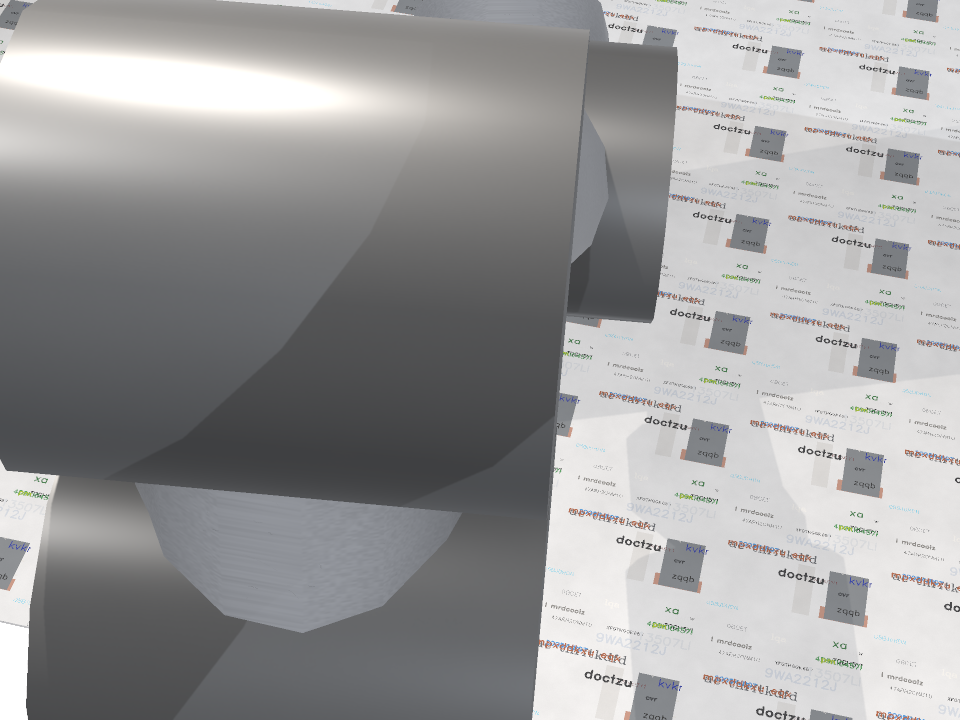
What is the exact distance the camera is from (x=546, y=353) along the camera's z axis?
0.34m

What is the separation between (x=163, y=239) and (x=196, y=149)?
0.059 feet

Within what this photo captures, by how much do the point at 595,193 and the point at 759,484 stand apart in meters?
1.21

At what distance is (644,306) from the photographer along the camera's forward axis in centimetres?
67.4

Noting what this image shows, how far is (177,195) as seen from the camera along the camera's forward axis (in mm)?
344

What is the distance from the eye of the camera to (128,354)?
0.35 metres

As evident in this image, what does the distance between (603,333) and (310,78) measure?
155.8cm

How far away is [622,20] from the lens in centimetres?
225.2

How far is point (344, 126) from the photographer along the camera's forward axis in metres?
0.35

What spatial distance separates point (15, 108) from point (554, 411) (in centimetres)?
11.5

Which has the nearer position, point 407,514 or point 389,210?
point 389,210

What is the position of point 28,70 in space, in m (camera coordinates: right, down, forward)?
(-0.085, -0.055, 0.354)

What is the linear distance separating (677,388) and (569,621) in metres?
0.30

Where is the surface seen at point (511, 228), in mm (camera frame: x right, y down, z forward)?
(6, -24, 340)

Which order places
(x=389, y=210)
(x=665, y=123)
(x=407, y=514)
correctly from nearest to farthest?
(x=389, y=210)
(x=407, y=514)
(x=665, y=123)

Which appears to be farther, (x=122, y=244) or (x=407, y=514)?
(x=407, y=514)

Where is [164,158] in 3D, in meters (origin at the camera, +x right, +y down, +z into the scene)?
(-0.058, -0.037, 0.346)

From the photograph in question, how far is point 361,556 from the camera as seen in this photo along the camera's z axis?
1.297 feet

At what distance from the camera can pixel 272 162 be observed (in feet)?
1.13

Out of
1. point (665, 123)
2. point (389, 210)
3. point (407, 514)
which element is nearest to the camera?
point (389, 210)

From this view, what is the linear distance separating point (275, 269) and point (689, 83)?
1878mm

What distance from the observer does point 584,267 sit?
65.9 centimetres
